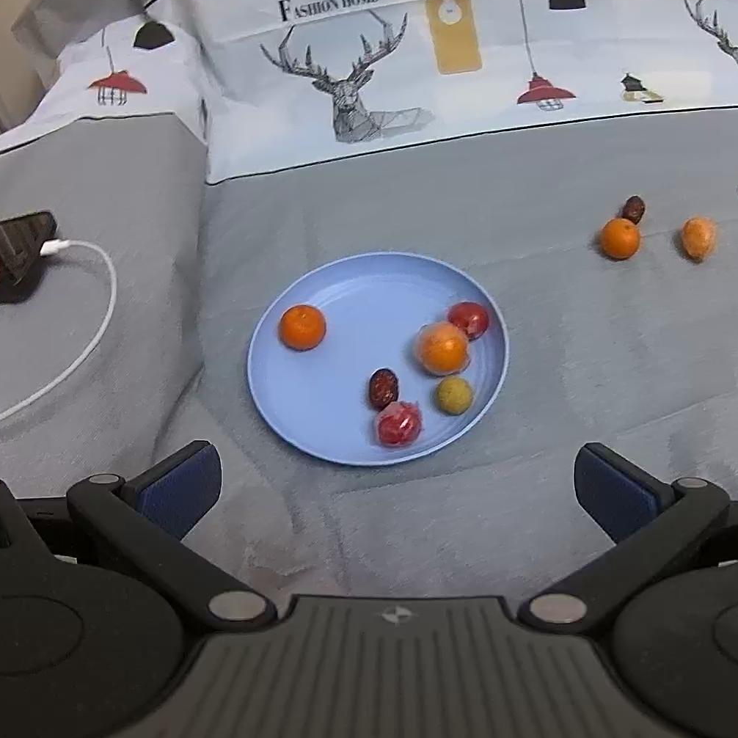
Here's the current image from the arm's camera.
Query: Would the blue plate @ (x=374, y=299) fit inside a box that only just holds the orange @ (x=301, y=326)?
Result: no
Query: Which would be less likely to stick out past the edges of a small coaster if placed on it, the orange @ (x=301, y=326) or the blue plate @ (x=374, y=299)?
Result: the orange
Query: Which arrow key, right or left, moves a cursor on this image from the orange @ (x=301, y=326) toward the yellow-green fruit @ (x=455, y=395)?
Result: right
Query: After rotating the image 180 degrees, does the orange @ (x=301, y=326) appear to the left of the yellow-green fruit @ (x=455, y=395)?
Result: no
